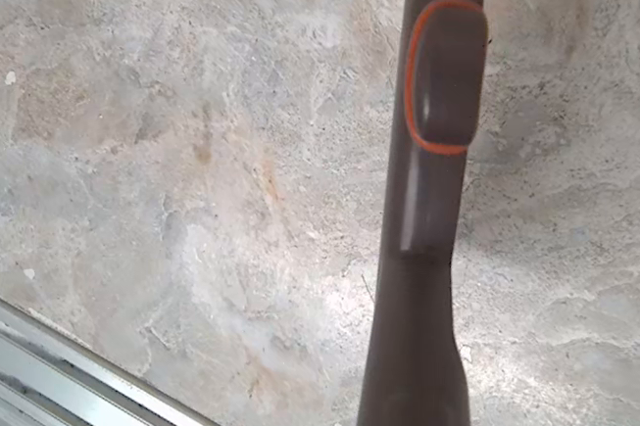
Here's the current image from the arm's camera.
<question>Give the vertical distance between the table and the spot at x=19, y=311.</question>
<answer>0cm.</answer>
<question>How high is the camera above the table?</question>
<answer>30cm.</answer>
